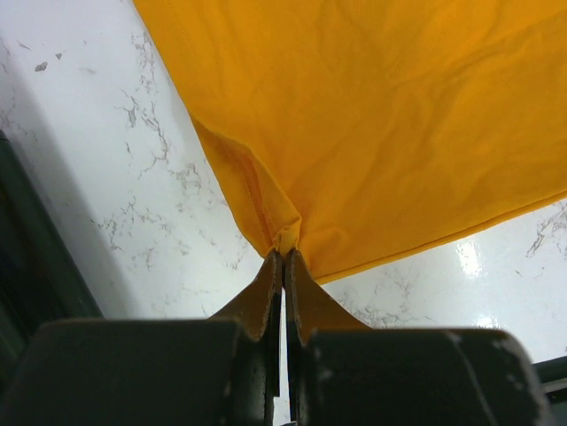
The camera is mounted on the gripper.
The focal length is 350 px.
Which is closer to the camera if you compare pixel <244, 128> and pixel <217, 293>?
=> pixel <244, 128>
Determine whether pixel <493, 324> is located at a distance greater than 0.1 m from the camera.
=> yep
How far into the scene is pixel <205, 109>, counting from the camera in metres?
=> 0.226 m
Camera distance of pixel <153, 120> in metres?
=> 0.237 m
